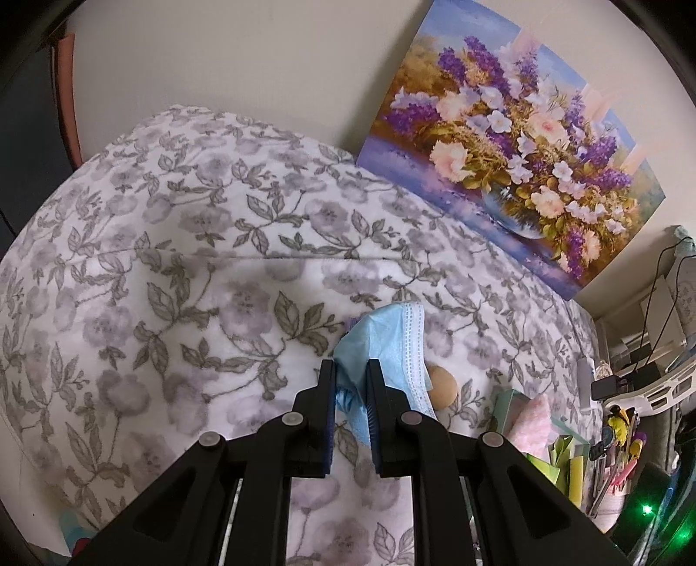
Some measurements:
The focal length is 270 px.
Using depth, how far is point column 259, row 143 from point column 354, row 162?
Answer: My estimate is 18.4 centimetres.
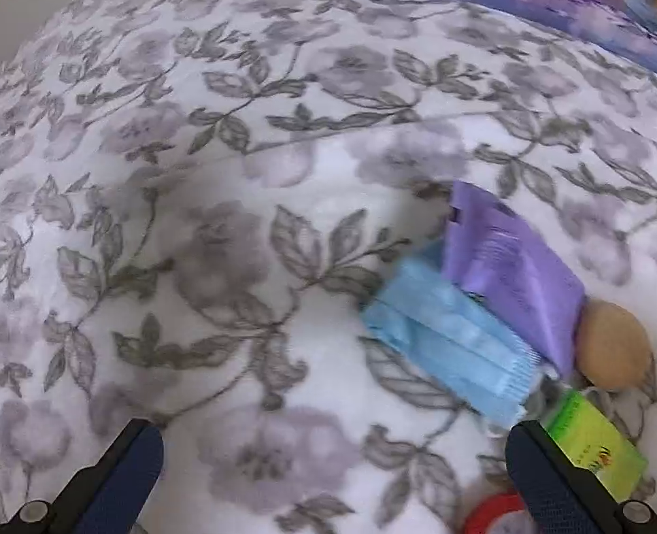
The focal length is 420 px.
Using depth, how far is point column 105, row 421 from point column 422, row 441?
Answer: My estimate is 17.1 centimetres.
